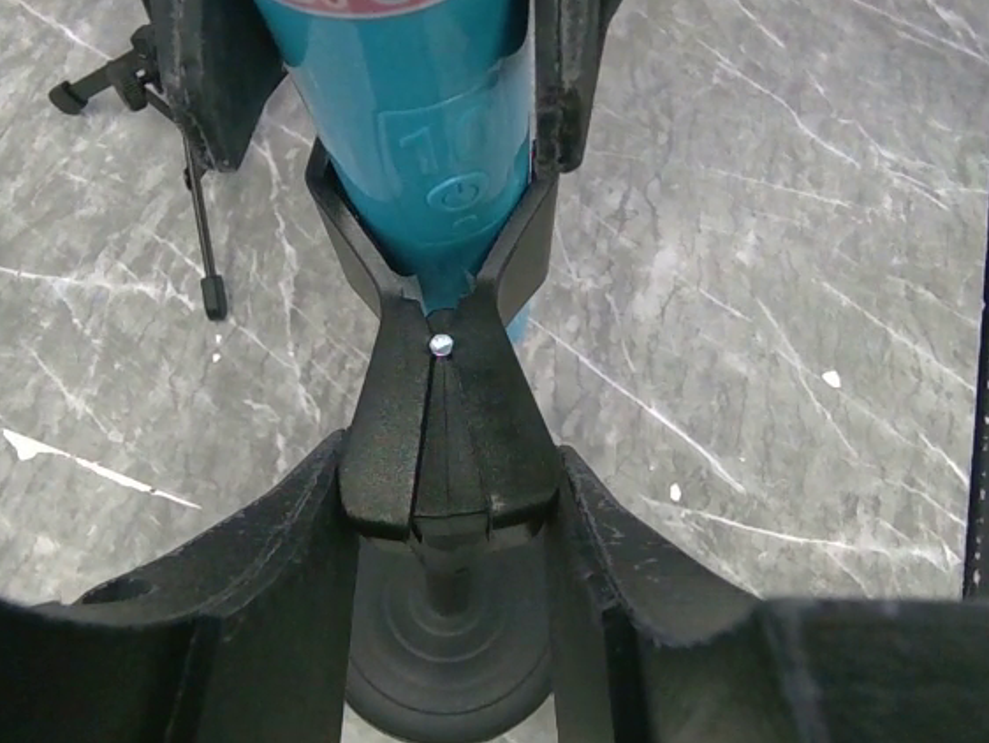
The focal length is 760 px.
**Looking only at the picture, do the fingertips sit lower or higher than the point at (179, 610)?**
In the picture, the fingertips appear higher than the point at (179, 610).

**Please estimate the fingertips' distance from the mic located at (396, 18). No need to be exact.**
Distance is 9 centimeters.

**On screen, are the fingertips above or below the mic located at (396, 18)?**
In the picture, the fingertips are below the mic located at (396, 18).

